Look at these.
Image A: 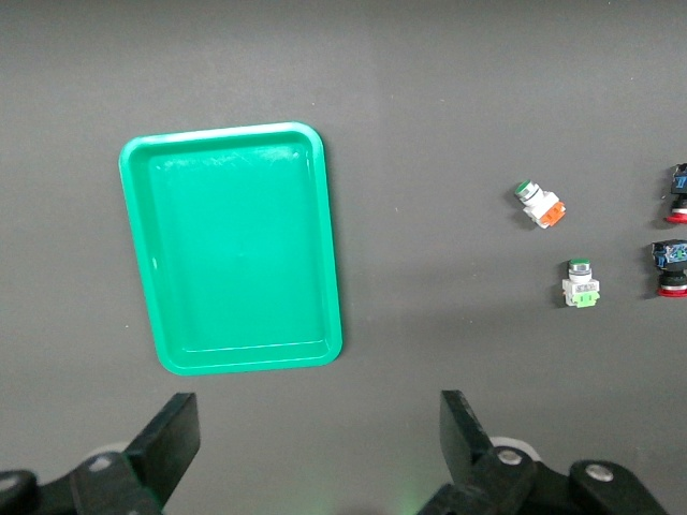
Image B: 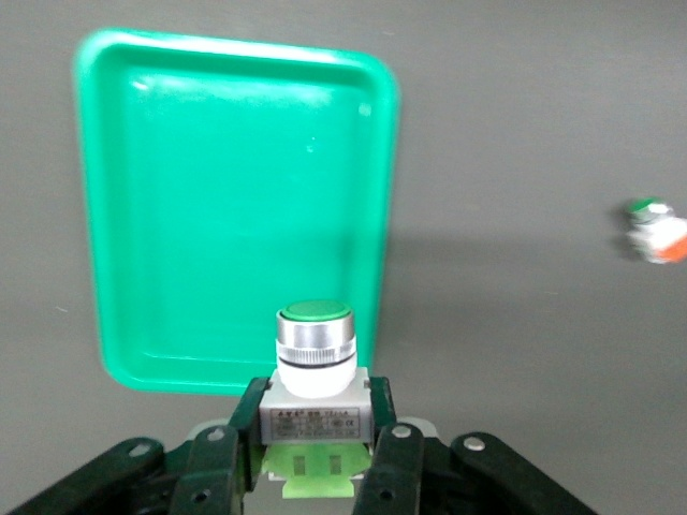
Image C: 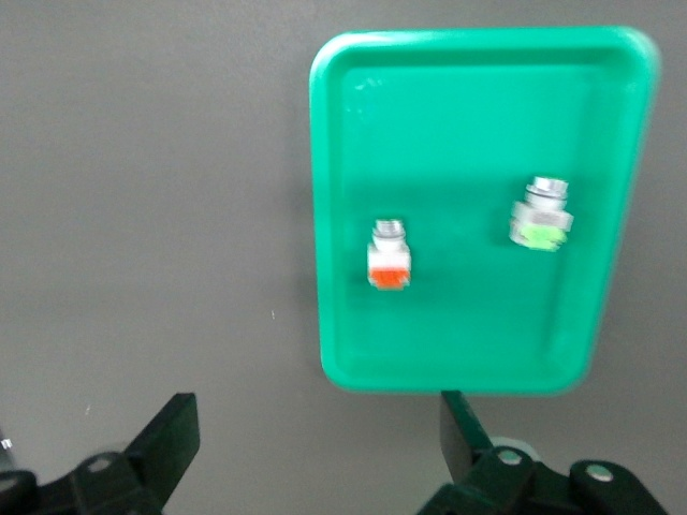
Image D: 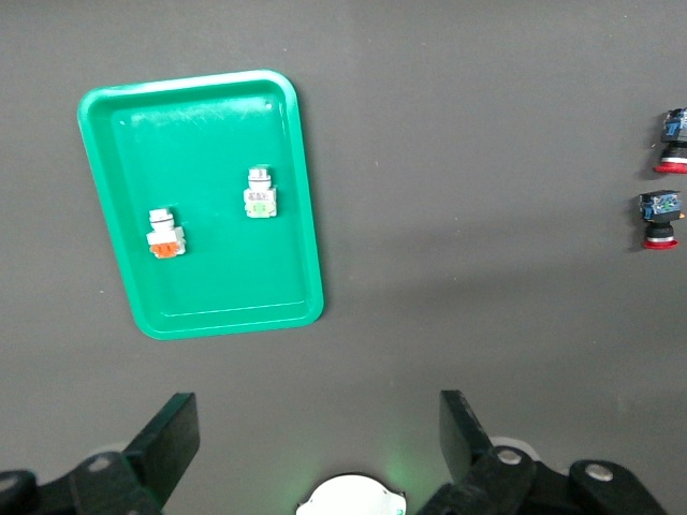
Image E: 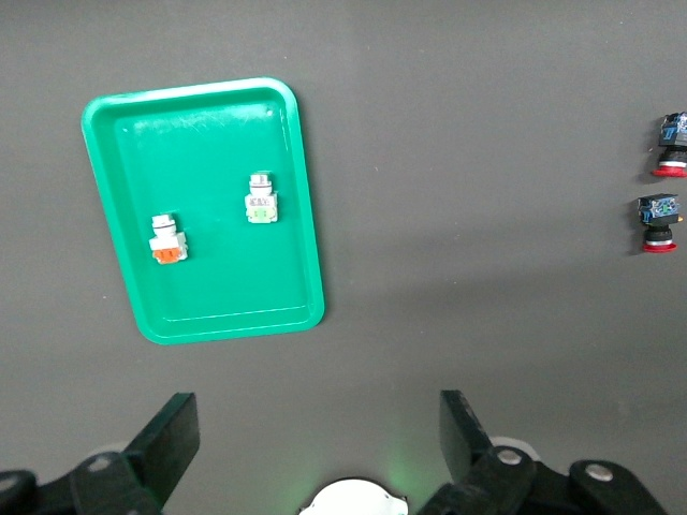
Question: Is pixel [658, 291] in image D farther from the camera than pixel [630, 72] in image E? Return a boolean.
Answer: true

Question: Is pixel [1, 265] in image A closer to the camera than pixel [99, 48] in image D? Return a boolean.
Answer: false

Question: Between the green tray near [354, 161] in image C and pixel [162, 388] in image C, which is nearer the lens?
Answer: the green tray near [354, 161] in image C

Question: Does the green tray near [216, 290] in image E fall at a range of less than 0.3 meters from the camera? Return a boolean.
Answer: false

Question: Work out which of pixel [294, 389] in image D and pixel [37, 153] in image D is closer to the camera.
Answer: pixel [37, 153] in image D

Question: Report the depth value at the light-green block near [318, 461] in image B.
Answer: roughly 0.139 meters

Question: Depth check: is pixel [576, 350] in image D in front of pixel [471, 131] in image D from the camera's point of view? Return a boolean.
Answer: false

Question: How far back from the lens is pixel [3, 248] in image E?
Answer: roughly 0.568 meters

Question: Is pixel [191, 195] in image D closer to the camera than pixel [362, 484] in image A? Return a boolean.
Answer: true

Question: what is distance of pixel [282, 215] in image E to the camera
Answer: roughly 0.561 meters

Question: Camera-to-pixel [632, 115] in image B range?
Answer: roughly 0.389 meters

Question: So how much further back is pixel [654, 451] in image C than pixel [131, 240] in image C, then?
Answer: roughly 0.069 meters

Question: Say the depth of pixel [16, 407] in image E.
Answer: roughly 0.643 meters

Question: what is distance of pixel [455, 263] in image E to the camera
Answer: roughly 0.587 meters

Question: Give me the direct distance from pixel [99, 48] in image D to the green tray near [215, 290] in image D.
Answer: roughly 0.329 meters

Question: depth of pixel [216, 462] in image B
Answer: roughly 0.102 meters

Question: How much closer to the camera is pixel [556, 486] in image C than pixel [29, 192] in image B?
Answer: 0.282 meters

